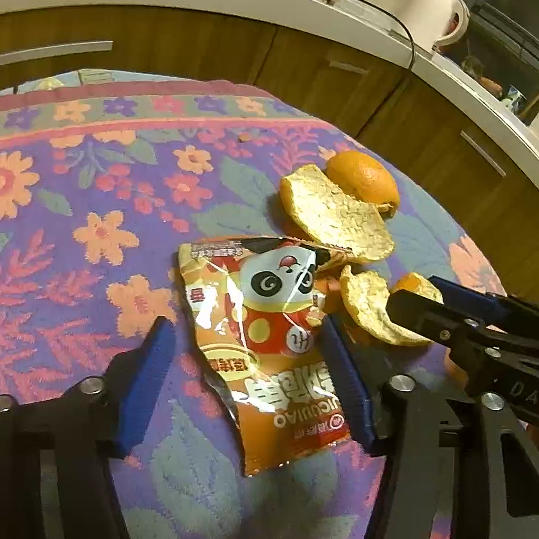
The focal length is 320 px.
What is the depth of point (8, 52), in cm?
18.9
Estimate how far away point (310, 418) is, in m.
0.112
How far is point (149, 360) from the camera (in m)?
0.090
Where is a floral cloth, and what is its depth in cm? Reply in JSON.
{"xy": [4, 250], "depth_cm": 12.0}
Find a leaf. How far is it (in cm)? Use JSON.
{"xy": [250, 183], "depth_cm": 20.2}
